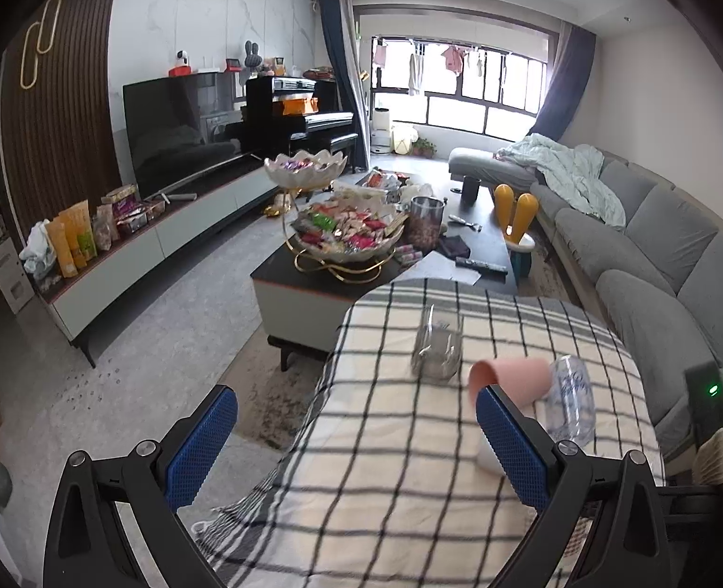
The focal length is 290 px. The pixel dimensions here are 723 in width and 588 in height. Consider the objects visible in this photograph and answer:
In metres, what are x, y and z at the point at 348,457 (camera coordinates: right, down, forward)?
(-0.014, 0.184, 0.291)

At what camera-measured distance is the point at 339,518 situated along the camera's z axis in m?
0.231

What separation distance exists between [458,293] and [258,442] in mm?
700

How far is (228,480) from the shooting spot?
0.637 meters

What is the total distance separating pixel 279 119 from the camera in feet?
6.419

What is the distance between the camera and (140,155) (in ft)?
3.635

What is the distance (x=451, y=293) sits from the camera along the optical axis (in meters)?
0.534

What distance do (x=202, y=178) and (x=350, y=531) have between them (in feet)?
6.930

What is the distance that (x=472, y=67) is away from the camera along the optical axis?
2910mm

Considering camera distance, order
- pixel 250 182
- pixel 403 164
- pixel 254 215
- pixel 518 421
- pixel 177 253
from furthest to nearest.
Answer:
pixel 403 164, pixel 254 215, pixel 250 182, pixel 177 253, pixel 518 421

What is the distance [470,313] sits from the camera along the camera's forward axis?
1.611ft

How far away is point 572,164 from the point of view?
1.776 meters

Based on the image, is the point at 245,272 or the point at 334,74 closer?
the point at 245,272

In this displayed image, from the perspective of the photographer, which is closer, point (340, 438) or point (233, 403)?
point (233, 403)

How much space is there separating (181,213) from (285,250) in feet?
2.963

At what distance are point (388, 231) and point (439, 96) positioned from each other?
13.790 feet

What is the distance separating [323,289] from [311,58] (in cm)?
344.6

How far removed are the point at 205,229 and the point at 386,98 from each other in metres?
3.819

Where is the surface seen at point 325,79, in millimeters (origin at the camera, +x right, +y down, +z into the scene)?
(-398, -2456, 2620)

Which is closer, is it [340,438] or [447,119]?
[340,438]

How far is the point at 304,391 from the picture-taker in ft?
2.957

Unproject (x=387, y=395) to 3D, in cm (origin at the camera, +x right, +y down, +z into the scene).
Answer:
(3.4, 13.1, 36.1)

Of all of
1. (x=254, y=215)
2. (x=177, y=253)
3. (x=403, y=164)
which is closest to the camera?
(x=177, y=253)
